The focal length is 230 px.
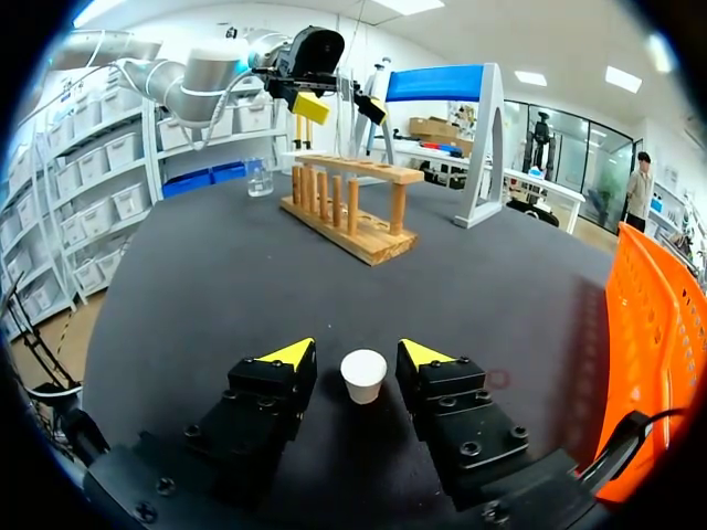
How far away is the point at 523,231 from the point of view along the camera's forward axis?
31.3 centimetres

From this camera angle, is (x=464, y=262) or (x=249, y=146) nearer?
(x=464, y=262)

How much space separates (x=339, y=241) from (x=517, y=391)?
21.8 centimetres

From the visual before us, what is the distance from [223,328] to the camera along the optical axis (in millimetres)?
144

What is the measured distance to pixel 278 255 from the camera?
0.780ft

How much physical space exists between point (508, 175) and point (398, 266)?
1753 millimetres

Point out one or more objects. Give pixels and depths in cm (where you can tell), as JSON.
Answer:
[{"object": "small glass beaker", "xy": [260, 178]}, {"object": "small white stopper", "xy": [363, 377], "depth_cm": 9.3}]

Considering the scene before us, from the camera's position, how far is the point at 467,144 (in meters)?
2.860

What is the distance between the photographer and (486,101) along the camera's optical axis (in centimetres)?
24.4

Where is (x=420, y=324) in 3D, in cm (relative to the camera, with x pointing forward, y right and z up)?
(15.5, 4.3, -4.6)

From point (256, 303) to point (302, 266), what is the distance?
0.205 feet

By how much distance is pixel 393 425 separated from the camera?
9.2 centimetres

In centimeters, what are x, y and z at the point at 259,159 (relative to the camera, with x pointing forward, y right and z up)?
(42.0, -20.5, 20.3)

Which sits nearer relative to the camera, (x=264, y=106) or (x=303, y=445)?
(x=303, y=445)

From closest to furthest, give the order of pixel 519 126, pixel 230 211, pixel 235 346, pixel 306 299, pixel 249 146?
1. pixel 235 346
2. pixel 306 299
3. pixel 230 211
4. pixel 249 146
5. pixel 519 126

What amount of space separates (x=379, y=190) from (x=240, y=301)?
1.287ft

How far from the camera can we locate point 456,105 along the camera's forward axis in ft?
11.746

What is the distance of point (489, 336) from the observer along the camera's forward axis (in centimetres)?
13.9
